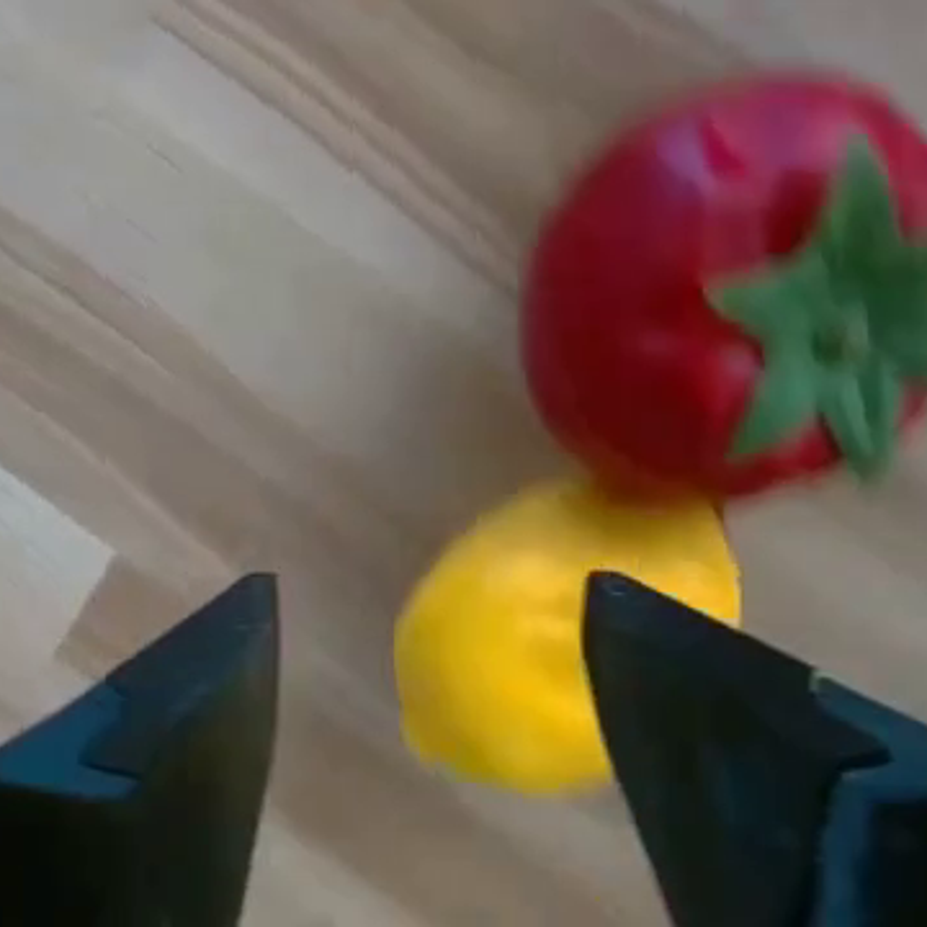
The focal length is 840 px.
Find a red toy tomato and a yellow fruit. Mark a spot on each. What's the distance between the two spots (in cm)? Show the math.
Red toy tomato: pixel (768, 253), depth ~ 10.8 cm
Yellow fruit: pixel (487, 647), depth ~ 14.4 cm
Difference across the image ~ 6.7 cm
Depth difference = 14.4 - 10.8 = 3.6 cm
Distance = sqrt(difference across the image**2 + depth difference**2) = sqrt(6.7**2 + 3.6**2) = 7.6 cm
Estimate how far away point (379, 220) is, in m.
0.18
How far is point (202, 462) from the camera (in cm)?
19.1
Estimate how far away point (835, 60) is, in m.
0.16
